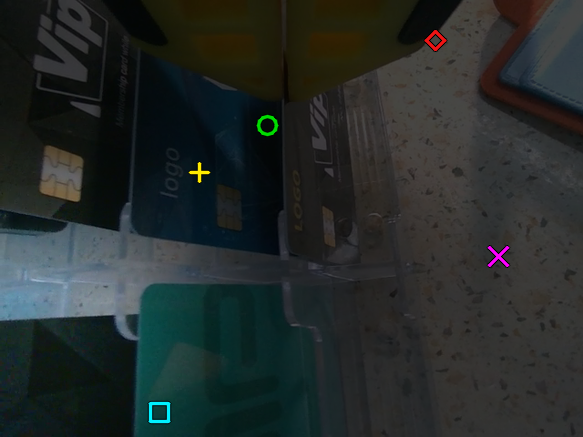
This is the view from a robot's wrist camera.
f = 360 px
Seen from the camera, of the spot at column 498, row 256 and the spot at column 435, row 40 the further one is the spot at column 435, row 40.
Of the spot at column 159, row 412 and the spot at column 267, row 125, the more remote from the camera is the spot at column 267, row 125.
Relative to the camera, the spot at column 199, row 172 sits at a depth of 8.3cm.
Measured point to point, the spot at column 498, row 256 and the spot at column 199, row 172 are 9.8cm apart.
